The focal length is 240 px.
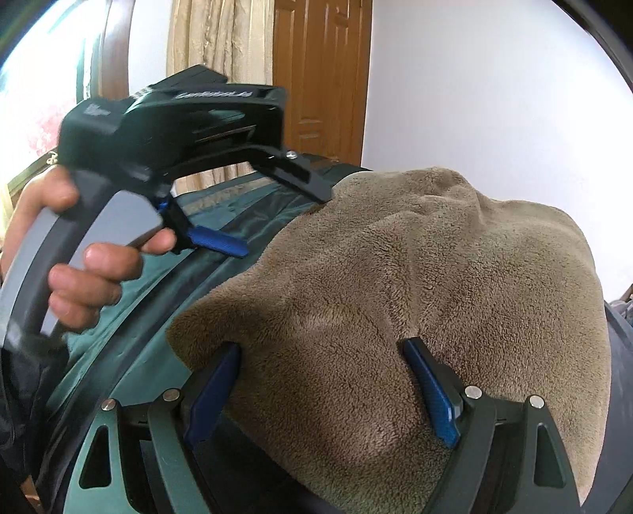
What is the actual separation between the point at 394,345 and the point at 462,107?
4.661 ft

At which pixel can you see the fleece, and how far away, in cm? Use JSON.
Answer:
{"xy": [415, 277], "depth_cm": 11.8}

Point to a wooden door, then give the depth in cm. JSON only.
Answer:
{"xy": [321, 79], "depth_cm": 95.2}

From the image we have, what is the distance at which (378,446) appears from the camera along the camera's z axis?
75 mm

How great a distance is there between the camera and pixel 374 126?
1.340 metres

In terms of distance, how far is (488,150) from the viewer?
0.938m

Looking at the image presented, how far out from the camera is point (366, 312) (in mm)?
110

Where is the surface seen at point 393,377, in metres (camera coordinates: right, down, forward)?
(0.029, 0.040, 0.092)

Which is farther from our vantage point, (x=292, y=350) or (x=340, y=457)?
(x=292, y=350)

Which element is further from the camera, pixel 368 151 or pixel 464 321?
pixel 368 151

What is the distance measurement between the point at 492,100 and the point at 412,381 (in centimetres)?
141.7

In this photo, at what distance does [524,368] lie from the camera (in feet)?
0.254

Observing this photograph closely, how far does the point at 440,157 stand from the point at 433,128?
17.6 cm

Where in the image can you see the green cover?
(131, 356)

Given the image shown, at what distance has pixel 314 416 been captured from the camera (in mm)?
86

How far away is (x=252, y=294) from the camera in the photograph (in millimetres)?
116

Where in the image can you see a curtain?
(222, 40)

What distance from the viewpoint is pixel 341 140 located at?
52.64 inches

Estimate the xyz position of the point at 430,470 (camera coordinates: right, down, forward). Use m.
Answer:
(0.041, 0.073, 0.066)

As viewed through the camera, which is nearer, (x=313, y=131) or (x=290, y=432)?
(x=290, y=432)

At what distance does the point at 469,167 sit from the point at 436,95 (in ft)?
1.461
